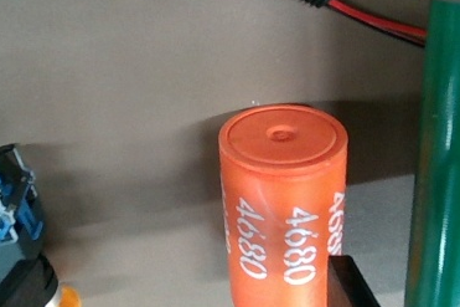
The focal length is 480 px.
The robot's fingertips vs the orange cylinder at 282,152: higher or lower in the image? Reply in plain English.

The robot's fingertips are lower in the image.

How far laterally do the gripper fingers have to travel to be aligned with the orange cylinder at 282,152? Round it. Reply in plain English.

The off-center distance of the orange cylinder at 282,152 from the gripper centerline is 3 cm right.

